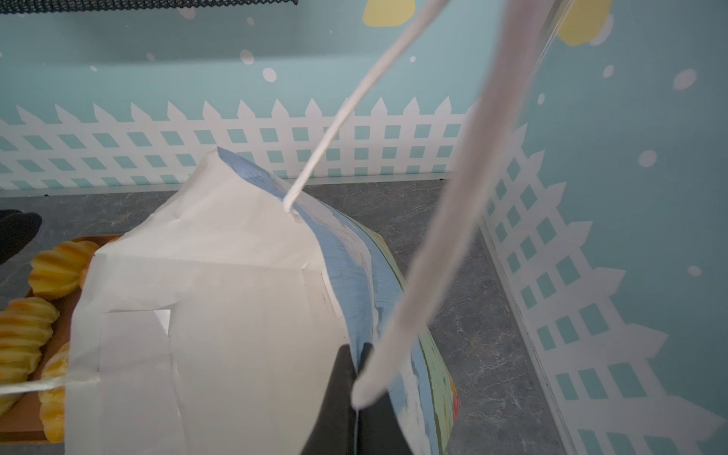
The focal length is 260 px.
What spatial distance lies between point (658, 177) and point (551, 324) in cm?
23.0

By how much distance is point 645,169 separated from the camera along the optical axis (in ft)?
0.827

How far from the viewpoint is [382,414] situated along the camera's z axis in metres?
0.064

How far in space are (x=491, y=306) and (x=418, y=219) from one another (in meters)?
0.185

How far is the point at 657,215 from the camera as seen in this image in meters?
0.244

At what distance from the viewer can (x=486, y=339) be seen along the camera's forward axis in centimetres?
38.1

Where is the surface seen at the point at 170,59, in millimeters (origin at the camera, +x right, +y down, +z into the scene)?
(-278, -221, 379)

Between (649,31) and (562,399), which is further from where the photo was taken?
(562,399)

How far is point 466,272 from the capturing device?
0.439 m

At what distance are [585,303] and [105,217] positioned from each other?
794 millimetres

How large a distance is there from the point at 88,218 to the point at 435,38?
68.7 cm

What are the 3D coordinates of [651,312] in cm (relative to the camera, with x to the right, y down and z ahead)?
(29.2, 8.8, 25.2)

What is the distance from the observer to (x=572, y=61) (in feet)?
1.069

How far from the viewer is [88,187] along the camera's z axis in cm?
55.5

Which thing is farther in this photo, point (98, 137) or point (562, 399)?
point (98, 137)

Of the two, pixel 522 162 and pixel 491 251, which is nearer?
pixel 522 162

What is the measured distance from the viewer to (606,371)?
0.984ft

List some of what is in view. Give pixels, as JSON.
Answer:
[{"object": "paper bag", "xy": [220, 295]}]
